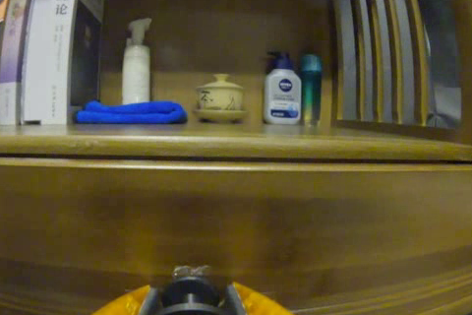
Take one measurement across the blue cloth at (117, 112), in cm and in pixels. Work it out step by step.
Real size ≈ 13.8 cm
Edges: (78, 112), (185, 112)
Apparent size = 185 - 78 = 107 px
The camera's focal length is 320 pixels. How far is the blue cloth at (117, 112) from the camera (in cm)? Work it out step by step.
Depth = focal length · real size / apparent size = 320 · 13.8 / 107 = 41.3 cm
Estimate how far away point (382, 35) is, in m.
0.36
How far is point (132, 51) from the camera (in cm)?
46.8
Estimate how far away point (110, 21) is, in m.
0.49
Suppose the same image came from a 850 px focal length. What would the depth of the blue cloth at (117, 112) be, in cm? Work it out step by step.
Depth = focal length · real size / apparent size = 850 · 13.8 / 107 = 109.6 cm
